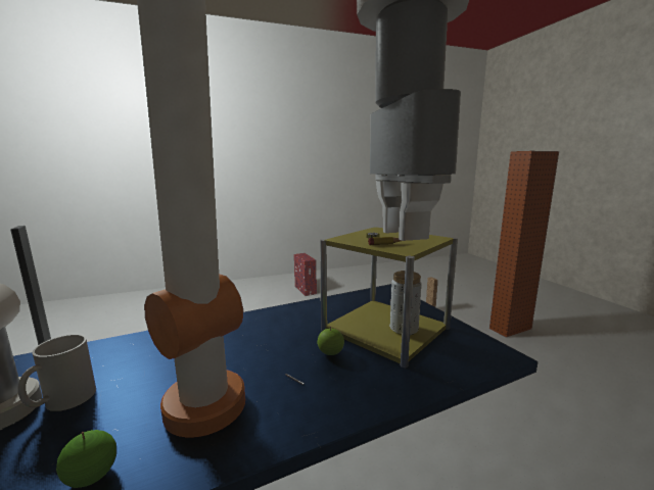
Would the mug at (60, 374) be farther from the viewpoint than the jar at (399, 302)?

no

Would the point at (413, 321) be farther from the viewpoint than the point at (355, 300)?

no

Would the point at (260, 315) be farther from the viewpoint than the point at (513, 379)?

yes

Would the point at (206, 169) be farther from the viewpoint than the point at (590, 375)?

no

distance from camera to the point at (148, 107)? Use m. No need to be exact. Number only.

0.43

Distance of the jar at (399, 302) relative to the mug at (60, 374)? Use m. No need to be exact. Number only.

0.67

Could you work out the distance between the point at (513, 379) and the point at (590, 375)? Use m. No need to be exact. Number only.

1.74

